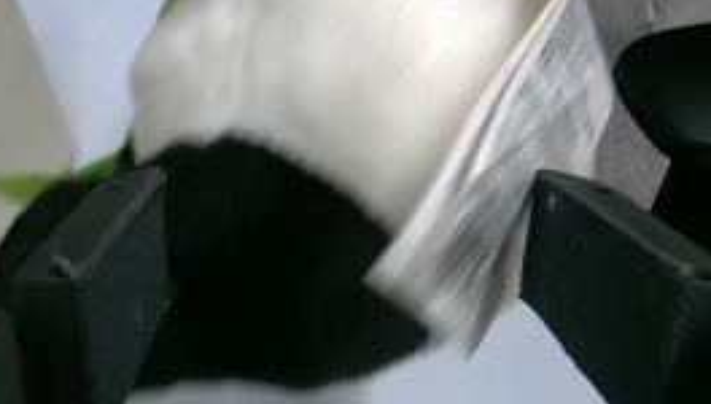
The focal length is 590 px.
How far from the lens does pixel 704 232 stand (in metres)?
0.450

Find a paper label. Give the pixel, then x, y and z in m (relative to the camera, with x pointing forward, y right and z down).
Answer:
(518,146), at (0.093, 0.025, -0.009)

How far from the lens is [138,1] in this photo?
1.253 feet

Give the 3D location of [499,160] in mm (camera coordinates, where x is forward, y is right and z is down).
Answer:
(90, 21, -6)

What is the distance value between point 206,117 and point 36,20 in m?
0.319

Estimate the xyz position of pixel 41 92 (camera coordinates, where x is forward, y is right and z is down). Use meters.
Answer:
(0.257, -0.147, -0.051)

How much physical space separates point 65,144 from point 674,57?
1.117 ft

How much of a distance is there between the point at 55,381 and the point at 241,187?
6.0 centimetres

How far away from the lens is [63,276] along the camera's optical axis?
0.064m

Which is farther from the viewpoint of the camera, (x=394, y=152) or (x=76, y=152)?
(x=76, y=152)

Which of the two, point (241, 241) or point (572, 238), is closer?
point (572, 238)

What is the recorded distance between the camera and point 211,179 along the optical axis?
0.379 feet

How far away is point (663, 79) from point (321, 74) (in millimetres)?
287

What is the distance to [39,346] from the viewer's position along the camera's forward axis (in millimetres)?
64

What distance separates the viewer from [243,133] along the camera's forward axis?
12.3cm

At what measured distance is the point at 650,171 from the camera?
1225mm

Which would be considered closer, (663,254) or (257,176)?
(663,254)

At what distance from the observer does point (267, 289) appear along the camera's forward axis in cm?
12.6
